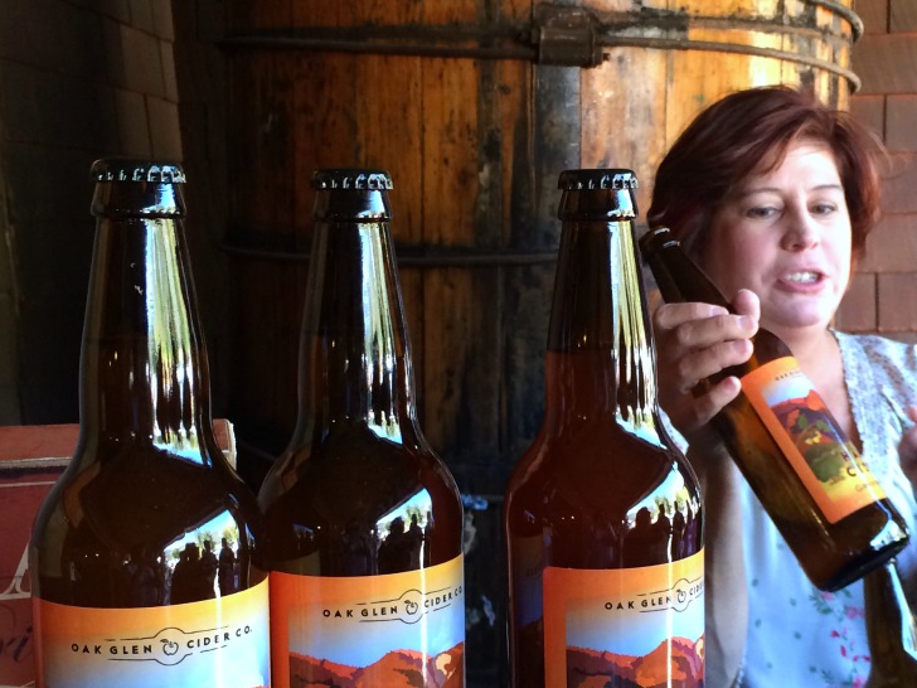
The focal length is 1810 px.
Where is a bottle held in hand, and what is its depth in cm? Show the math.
Pixel: (791, 445)
Endpoints: (655, 228), (867, 571)
Span in pixels = √((867 − 655)² + (571 − 228)²) = 403 px
True span ≈ 28.2 cm
Distance from the camera = focal length × true span / span in pixels = 1810 × 28.2 / 403 = 126.7 cm
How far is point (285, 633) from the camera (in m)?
0.99
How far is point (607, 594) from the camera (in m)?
1.00
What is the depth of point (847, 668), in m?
1.73
